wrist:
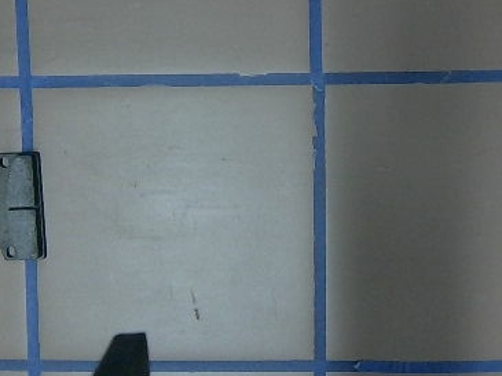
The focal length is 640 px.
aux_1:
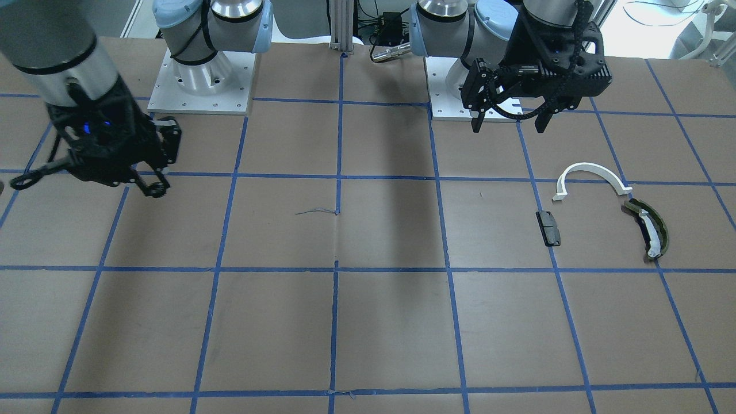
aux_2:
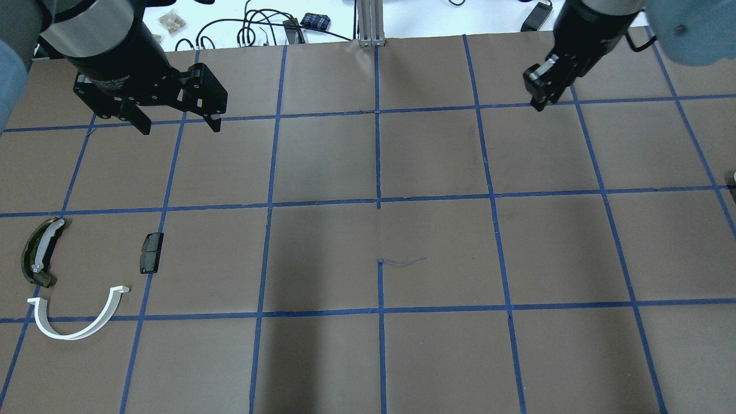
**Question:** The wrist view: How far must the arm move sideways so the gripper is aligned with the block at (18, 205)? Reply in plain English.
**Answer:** Compared with the fingertips, the block at (18, 205) sits off to the side by 23.7 cm to the left.

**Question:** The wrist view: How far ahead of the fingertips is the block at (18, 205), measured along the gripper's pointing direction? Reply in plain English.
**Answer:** The block at (18, 205) lies ahead of the gripper tips, along the gripper axis, by 35.5 cm.

